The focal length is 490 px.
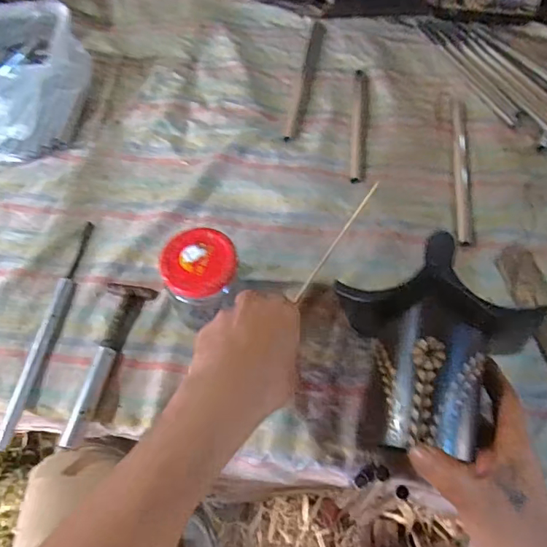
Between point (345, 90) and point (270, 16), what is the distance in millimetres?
186

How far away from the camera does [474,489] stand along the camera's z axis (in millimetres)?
312

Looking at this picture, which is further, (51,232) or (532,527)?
(51,232)

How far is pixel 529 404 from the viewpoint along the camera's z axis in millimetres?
428

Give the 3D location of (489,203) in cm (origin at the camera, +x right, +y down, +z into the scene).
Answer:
(23.1, -7.4, 52.2)

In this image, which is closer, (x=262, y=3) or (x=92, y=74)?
(x=92, y=74)

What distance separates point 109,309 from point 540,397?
407 millimetres

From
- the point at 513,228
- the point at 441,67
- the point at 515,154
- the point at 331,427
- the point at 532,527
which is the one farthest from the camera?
the point at 441,67

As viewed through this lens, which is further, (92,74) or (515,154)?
(92,74)

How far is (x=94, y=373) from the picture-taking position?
1.438ft

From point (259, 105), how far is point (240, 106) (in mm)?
24

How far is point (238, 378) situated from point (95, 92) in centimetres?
47.8

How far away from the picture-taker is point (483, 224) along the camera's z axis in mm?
512

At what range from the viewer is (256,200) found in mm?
538

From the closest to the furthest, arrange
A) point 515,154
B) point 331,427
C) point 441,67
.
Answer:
point 331,427
point 515,154
point 441,67

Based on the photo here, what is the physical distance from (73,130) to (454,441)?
53.9 centimetres

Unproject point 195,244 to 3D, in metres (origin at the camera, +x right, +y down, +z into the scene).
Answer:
(-0.065, -0.024, 0.411)

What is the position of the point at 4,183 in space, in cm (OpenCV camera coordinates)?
(-31.2, -10.4, 56.7)

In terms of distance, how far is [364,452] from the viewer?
40.7 cm

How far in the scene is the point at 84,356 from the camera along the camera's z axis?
0.458 meters

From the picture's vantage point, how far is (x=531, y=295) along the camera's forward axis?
0.465 m

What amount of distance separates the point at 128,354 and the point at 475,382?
0.298 metres

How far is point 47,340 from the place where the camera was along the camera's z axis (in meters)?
0.462
